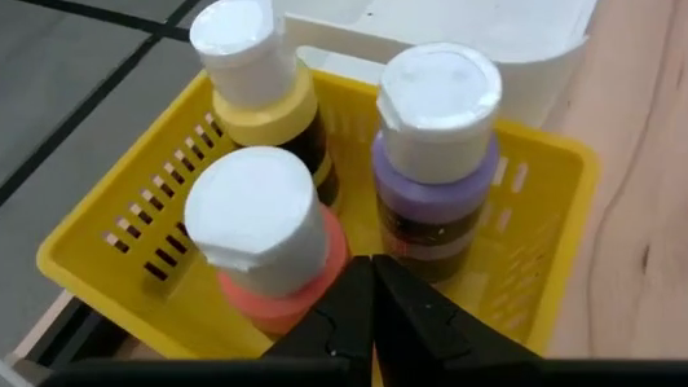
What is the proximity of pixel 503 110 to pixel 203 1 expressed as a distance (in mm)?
2068

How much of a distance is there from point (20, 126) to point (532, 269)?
2.020m

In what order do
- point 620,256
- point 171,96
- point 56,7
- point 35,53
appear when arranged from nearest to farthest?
point 620,256
point 171,96
point 35,53
point 56,7

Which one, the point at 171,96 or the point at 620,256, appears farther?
the point at 171,96

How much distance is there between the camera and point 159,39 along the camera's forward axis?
5.880ft

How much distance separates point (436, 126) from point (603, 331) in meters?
0.120

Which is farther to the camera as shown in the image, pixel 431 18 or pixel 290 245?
pixel 431 18

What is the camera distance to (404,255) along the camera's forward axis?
136 mm

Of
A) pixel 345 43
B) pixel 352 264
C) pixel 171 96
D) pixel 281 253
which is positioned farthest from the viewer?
pixel 171 96

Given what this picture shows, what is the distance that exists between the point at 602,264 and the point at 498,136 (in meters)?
0.075

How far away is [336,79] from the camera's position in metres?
0.157

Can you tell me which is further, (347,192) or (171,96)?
(171,96)

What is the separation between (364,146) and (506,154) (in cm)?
5.8

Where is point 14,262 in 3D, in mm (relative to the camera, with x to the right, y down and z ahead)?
(-1030, 215, 1277)

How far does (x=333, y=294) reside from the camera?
80 mm

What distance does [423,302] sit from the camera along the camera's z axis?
77 mm

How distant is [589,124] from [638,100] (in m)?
0.029

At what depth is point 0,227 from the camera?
135.7 cm

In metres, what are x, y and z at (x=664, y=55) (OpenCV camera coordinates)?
(0.167, -0.072, 0.220)

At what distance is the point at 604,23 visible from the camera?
23.9 centimetres

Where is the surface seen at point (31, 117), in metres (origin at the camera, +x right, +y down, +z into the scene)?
(-1.243, -0.304, 1.638)

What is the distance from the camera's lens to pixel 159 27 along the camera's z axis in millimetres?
1843

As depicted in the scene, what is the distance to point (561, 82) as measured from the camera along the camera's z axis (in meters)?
0.136
